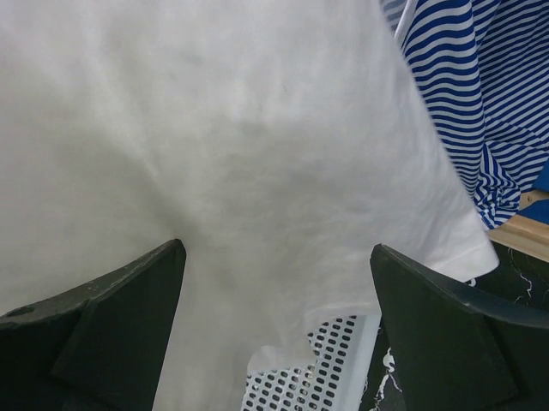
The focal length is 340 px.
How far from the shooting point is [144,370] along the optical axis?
0.353 ft

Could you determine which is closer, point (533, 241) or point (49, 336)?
point (49, 336)

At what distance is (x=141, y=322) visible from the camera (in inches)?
4.14

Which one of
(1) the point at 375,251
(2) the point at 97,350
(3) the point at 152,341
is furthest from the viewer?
(1) the point at 375,251

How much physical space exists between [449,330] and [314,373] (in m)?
0.37

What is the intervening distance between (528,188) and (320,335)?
1.041ft

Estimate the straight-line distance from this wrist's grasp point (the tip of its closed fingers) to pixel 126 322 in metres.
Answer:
0.07

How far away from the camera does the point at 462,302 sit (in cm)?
8.2

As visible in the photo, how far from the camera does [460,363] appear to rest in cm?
7.7

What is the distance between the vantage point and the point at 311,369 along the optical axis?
415mm

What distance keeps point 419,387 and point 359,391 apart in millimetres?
223

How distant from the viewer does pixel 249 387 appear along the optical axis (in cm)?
43.3

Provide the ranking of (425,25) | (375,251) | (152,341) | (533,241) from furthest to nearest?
(533,241), (425,25), (375,251), (152,341)

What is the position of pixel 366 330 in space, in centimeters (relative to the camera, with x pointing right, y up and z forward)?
(8.4, -11.6, 31.8)

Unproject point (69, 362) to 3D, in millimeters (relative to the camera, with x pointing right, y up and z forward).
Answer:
(-44, -32, 70)

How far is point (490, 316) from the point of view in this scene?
2.75 inches

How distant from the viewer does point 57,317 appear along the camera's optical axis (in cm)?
6.9

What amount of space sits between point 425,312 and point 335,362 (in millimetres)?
352

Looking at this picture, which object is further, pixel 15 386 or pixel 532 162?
pixel 532 162

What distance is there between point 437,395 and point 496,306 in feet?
0.10

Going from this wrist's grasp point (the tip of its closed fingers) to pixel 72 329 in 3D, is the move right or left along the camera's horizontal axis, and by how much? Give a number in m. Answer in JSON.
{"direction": "left", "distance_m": 0.042}

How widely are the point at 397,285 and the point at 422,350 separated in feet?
0.08

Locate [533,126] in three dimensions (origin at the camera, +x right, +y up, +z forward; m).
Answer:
(0.306, 0.099, 0.397)

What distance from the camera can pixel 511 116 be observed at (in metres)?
0.39

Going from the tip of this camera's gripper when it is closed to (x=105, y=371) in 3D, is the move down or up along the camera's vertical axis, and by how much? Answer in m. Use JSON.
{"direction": "down", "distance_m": 0.022}

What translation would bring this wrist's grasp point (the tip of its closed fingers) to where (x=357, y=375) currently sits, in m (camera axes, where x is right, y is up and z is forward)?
(0.074, -0.131, 0.153)

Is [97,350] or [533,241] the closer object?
[97,350]
